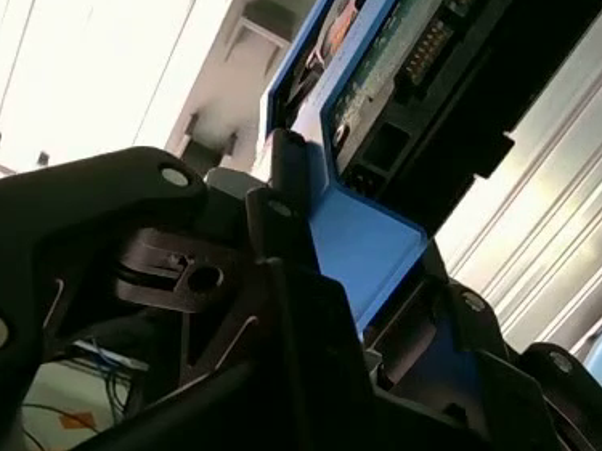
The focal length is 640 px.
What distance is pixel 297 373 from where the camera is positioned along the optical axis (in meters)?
0.079

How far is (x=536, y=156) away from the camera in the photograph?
51.9 centimetres

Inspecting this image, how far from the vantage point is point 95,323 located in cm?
10.3

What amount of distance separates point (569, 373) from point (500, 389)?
2.9 centimetres

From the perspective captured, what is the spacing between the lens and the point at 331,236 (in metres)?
0.133

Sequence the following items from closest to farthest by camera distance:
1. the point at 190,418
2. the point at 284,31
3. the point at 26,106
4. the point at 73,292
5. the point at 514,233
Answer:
1. the point at 190,418
2. the point at 73,292
3. the point at 284,31
4. the point at 26,106
5. the point at 514,233

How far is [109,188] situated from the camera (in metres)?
0.099

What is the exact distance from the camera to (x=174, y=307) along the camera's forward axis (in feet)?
0.358

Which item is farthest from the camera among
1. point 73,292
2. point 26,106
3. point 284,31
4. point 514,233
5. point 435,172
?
point 514,233

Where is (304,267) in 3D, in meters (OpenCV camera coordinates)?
(0.001, 0.007, 0.105)

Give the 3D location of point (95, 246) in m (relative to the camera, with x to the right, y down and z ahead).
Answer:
(-0.031, 0.003, 0.095)

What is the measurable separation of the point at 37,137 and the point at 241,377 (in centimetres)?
48.0

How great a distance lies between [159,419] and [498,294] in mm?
551

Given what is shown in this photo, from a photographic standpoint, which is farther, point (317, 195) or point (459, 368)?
point (317, 195)

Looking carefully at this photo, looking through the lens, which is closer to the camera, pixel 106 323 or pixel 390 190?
pixel 106 323

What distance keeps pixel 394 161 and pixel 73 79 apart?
415 millimetres

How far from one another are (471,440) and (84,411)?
163.3 cm

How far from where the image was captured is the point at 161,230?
10.4cm

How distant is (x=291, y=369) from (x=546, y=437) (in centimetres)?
4.1

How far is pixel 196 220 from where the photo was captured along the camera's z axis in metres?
0.111

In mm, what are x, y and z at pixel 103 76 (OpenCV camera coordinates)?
(-150, -113, 485)

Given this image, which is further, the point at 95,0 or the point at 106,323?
the point at 95,0

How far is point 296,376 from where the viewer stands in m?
0.078
